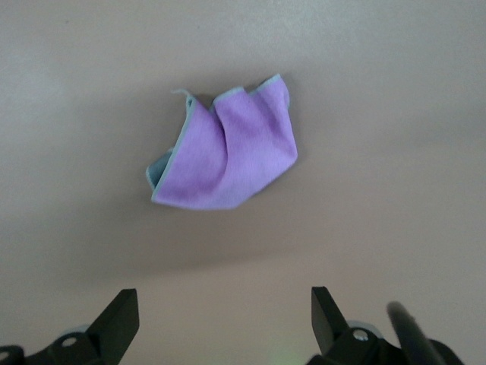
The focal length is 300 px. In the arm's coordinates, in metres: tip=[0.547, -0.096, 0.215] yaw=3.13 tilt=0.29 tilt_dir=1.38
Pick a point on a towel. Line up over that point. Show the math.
Towel: pixel (235, 144)
Where the gripper would land: (242, 166)
Gap right in the picture ≈ -0.008 m
Gap up in the picture ≈ 0.026 m
Picture right, in the arm's axes = (cos(yaw), sin(yaw)) = (cos(3.13), sin(3.13)) = (-1.000, 0.012)
Picture up, in the arm's axes = (-sin(yaw), cos(yaw)) = (-0.012, -1.000)
Move = gap right × picture right + gap up × picture up = -0.008 × (-1.000, 0.012) + 0.026 × (-0.012, -1.000) = (0.008, -0.026) m
Goal = tip + move = (0.547, -0.096) + (0.008, -0.026) = (0.555, -0.122) m
Distance to move = √(0.008² + (-0.026)²) = 0.027 m
Lined up before moving (within 0.02 m)? 0.027 ≥ 0.02, so no
